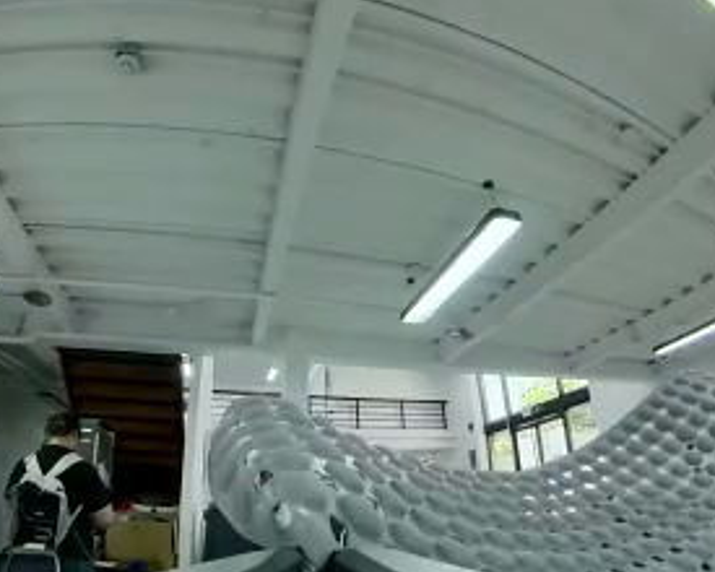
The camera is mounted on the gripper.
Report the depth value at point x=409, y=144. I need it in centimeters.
184.1
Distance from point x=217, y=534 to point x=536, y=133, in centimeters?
341.5
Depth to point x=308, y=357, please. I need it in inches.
131.2
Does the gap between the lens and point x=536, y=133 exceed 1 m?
Yes.
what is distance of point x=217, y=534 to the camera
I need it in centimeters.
256.7
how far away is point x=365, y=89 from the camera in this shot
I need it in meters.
1.579
